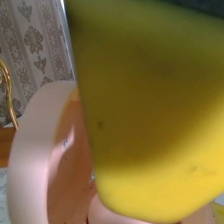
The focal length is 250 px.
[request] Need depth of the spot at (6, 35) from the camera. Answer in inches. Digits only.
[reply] 24.5
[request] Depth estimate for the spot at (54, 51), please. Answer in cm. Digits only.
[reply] 76.6
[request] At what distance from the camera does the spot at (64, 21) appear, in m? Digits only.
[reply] 0.797
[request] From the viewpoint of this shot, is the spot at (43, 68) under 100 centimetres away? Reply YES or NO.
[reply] YES
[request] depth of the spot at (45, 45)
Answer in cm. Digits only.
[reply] 73.3
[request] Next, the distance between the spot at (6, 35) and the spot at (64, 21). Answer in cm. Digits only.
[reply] 22.5
